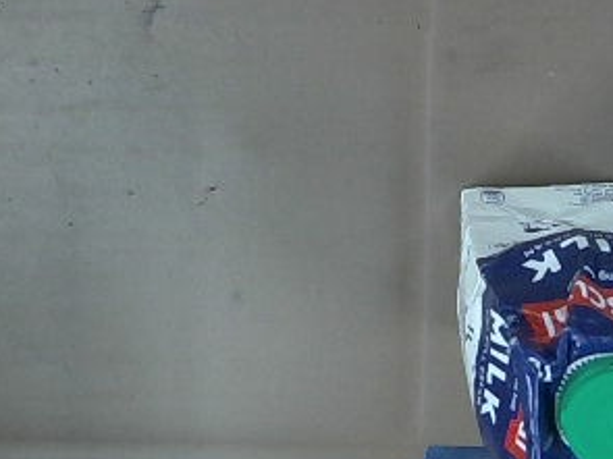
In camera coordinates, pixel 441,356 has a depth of 45.8 centimetres.
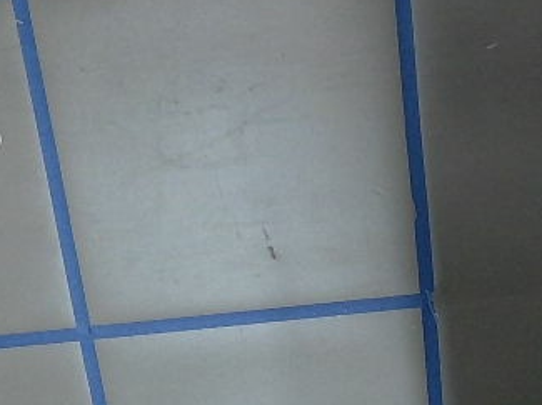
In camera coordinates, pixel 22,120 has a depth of 53.3 centimetres.
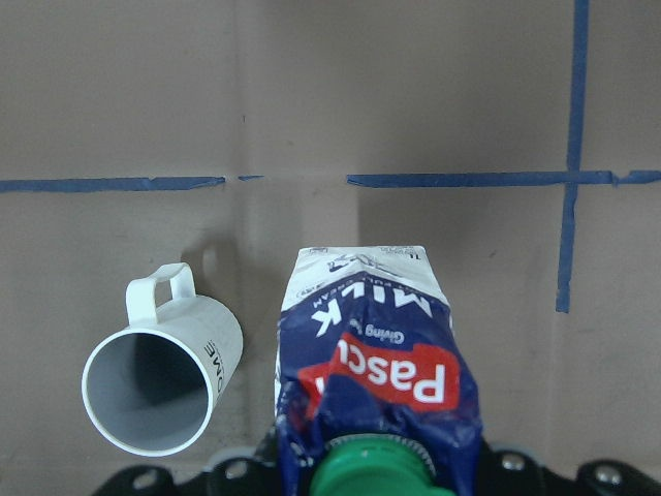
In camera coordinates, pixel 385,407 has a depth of 12.5 centimetres.
